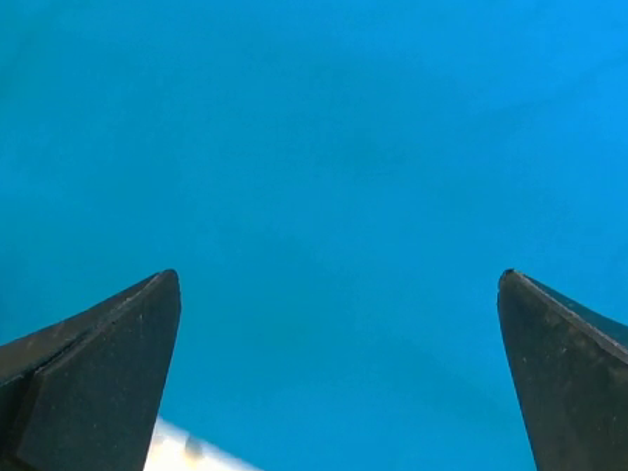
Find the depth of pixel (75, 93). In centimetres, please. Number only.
36.8
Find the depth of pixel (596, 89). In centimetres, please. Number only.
32.0
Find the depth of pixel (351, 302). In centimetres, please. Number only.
34.5
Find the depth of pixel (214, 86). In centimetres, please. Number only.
35.4
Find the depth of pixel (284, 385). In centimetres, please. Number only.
35.3
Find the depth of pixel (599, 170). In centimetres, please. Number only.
32.1
